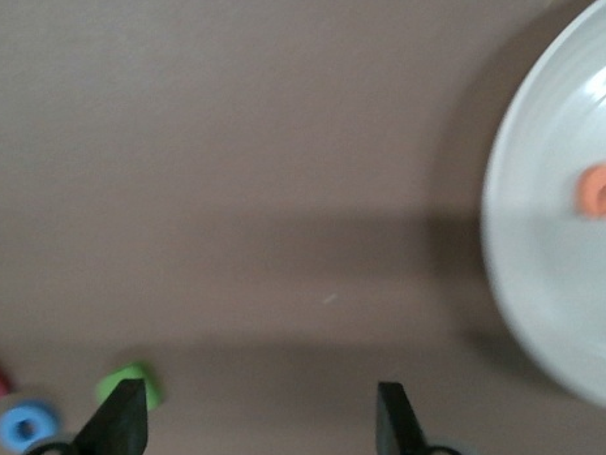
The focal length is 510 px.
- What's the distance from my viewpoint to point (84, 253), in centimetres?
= 23.2
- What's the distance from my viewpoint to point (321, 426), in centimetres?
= 25.3
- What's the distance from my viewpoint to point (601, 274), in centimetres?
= 23.7
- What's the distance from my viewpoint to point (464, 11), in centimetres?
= 21.8
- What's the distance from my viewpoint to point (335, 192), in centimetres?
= 23.1
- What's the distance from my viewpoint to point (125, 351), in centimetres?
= 24.1
